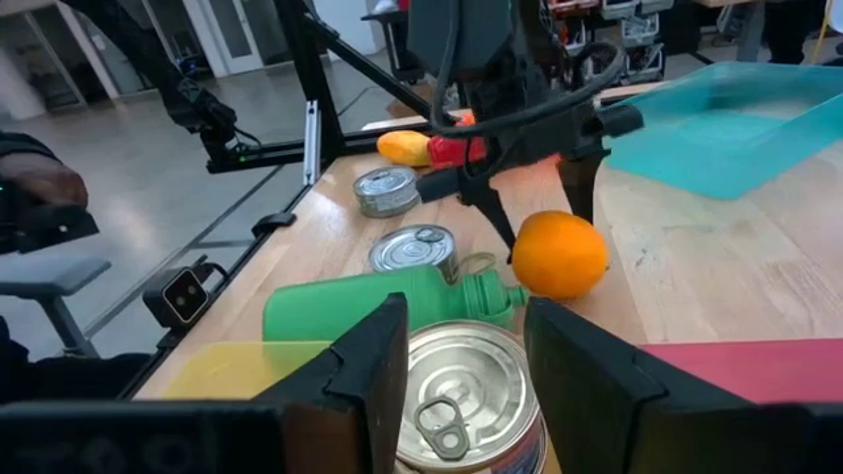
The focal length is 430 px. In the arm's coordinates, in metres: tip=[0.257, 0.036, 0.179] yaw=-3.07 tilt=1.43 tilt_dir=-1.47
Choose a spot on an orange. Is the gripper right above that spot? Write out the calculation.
Orange: at (560, 257)
Spot straight below the gripper: below the image
Offset right in the image ≈ 0.070 m
Offset up in the image ≈ 0.187 m
Image right, in the arm's axes = (cos(yaw), sin(yaw)) = (cos(-3.07), sin(-3.07)) = (-0.997, -0.072)
Image up, in the arm's axes = (-sin(yaw), cos(yaw)) = (0.072, -0.997)
Move = offset right × image right + offset up × image up = 0.070 × (-0.997, -0.072) + 0.187 × (0.072, -0.997) = (-0.056, -0.191) m
Goal = tip + move = (0.257, 0.036) + (-0.056, -0.191) = (0.201, -0.155) m
Distance to move = √((-0.056)² + (-0.191)²) = 0.199 m
Lined up (within 0.02 m)? 0.199 ≥ 0.02, so no
